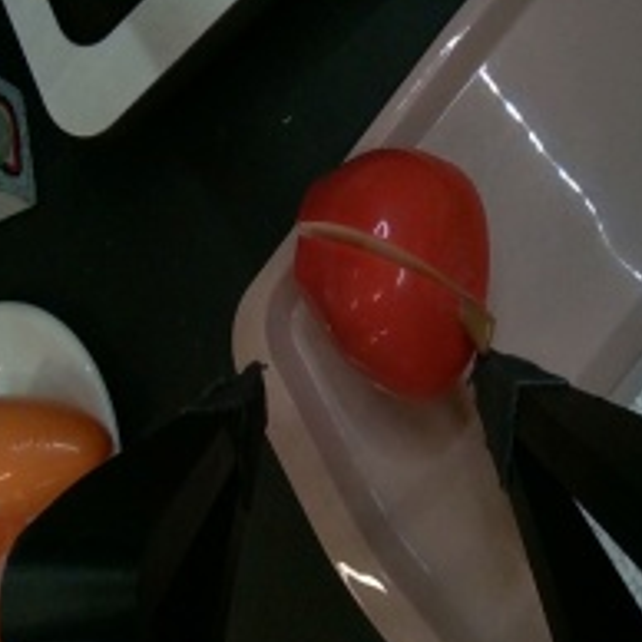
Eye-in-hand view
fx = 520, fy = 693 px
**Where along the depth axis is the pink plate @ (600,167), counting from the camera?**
Somewhere near 16.3 centimetres.

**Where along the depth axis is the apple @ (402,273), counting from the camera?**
Somewhere near 13.1 centimetres.

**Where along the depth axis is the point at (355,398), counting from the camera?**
Somewhere near 17.8 centimetres.

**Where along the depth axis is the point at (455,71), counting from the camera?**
Somewhere near 17.2 centimetres.

